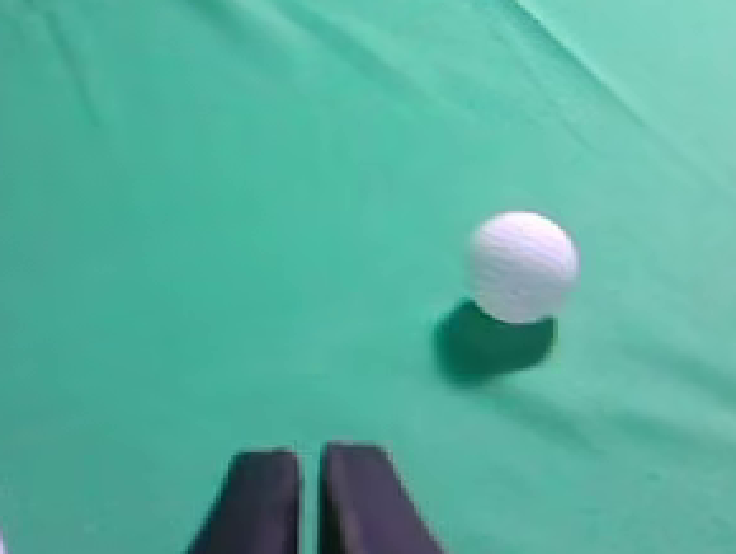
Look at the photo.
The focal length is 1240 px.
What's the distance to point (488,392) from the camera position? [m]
0.432 m
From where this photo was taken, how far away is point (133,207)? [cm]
52.6 cm
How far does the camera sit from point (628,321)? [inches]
17.9 in
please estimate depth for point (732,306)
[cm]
45.7 cm
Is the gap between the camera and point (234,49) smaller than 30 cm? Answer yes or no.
No
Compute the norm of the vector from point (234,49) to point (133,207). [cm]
13.2 cm
